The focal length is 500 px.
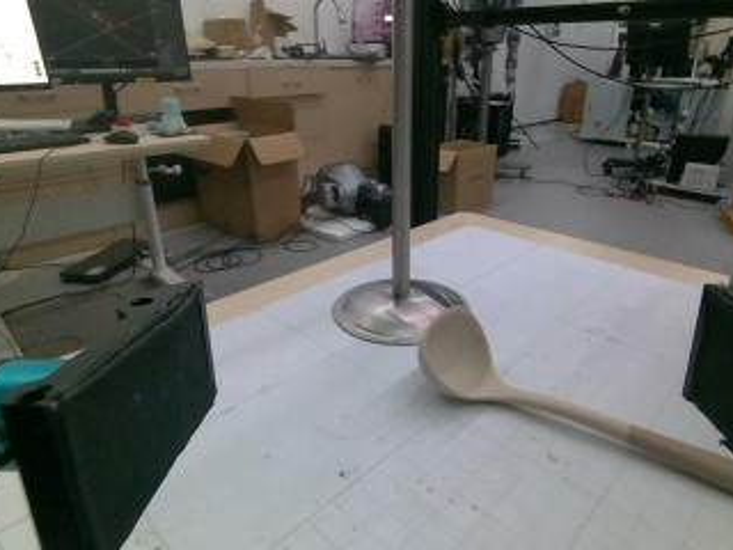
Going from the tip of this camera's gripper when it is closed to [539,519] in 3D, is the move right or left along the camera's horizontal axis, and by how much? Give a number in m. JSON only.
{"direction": "right", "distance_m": 0.087}

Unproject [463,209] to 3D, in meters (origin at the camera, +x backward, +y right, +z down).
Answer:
(-2.769, 0.552, -0.367)

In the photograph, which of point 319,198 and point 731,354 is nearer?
point 731,354

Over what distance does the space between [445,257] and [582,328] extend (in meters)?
0.228

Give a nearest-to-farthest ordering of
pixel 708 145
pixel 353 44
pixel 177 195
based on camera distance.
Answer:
pixel 177 195, pixel 708 145, pixel 353 44

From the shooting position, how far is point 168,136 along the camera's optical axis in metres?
1.639

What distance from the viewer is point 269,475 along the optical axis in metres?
0.333

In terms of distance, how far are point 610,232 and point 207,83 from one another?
2.212 m

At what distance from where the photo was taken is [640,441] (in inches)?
13.12

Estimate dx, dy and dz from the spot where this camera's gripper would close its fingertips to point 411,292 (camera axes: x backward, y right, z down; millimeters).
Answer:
(-446, 33, 13)

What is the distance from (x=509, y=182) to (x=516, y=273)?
3.085 metres

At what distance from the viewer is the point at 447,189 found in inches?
104.79

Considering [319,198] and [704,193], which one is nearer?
[319,198]

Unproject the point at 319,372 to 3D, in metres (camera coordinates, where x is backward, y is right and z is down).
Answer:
(-0.441, -0.041, 0.086)

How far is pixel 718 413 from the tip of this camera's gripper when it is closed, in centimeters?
5.6

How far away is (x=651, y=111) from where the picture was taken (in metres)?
3.712

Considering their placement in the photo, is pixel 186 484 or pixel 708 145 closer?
pixel 186 484

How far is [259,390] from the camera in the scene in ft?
1.372

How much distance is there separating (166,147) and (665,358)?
150.8 centimetres

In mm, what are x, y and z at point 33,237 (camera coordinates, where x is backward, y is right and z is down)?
(-1770, -1145, -130)

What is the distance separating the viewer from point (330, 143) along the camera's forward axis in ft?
10.235

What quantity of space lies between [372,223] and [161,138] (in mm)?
1198

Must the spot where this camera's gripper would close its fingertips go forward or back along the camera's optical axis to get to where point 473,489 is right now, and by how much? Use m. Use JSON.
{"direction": "forward", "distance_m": 0.206}

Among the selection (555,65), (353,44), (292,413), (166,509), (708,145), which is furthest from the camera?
(555,65)

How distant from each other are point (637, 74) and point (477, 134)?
1.215m

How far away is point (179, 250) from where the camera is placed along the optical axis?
239.9 cm

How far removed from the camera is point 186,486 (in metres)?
0.327
